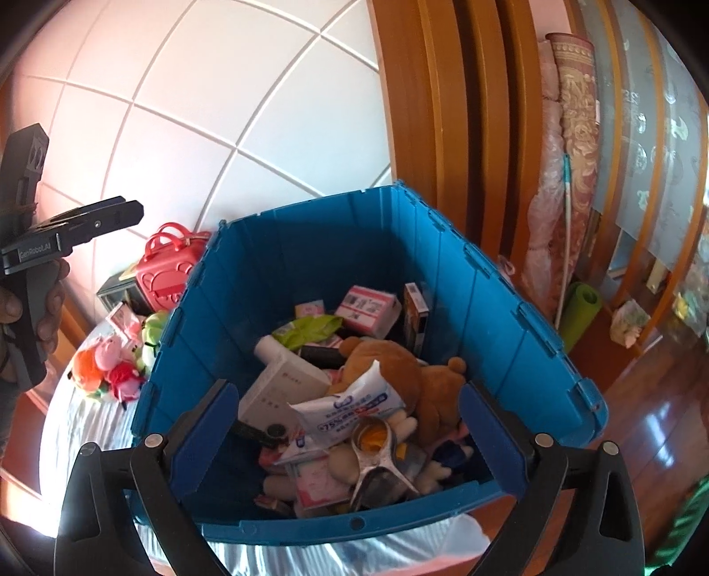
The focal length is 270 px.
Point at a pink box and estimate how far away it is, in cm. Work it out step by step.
Pixel: (370, 307)
Endpoints: (343, 298), (395, 322)
Size in pixels = sqrt((395 - 343)**2 + (322 - 298)**2) = 57 px
Actual size ~ 12.6 cm
Depth = focal length * actual size / size in pixels = 270 * 12.6 / 57 = 59.7 cm
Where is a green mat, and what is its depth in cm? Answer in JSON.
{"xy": [581, 310], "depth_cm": 83.8}
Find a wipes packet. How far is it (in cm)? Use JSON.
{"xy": [349, 407], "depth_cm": 26.6}
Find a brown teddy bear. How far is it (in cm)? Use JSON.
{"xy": [399, 367], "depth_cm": 32.8}
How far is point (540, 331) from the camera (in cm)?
19.9
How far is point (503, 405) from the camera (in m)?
0.260
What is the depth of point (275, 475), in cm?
35.6
